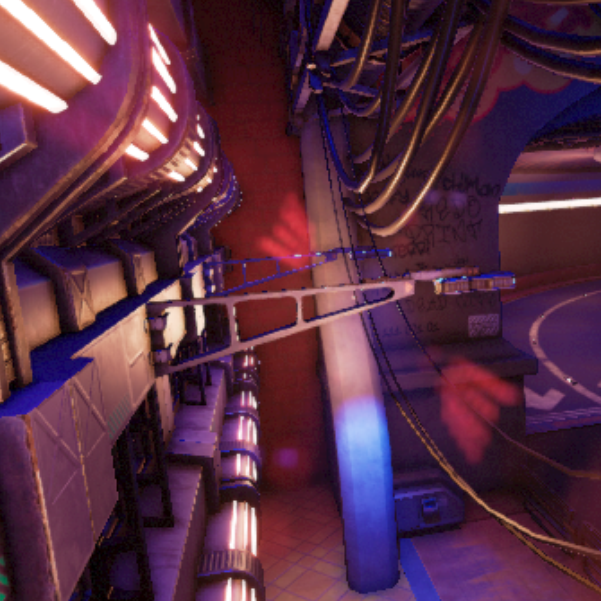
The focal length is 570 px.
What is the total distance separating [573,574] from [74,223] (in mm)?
3998

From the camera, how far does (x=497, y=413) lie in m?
16.0

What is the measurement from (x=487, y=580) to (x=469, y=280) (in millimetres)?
10220

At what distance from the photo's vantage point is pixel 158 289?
19.3ft

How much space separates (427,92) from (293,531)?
41.4 feet

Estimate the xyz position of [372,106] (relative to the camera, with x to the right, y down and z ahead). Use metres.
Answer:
(0.97, -2.51, 7.42)

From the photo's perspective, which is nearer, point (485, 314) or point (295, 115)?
point (295, 115)

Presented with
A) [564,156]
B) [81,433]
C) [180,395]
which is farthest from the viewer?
[564,156]

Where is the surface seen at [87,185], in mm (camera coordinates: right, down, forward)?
(-816, -448, 2380)

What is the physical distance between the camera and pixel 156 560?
522 centimetres

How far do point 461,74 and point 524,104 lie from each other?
1010 centimetres

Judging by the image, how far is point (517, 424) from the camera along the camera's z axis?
634 inches

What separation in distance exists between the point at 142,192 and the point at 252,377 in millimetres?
9416

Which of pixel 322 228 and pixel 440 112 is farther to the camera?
pixel 322 228

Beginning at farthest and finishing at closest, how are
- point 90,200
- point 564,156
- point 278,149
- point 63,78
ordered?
point 564,156 → point 278,149 → point 90,200 → point 63,78

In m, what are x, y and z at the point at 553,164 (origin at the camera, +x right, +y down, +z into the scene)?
(23.18, -12.39, 49.92)

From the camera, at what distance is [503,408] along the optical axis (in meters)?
16.0

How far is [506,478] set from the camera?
1629cm

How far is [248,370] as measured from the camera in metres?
14.3

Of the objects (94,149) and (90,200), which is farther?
(90,200)

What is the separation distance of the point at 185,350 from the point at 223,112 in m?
8.86

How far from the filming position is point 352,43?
9.09 meters

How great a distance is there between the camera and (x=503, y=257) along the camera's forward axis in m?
52.8
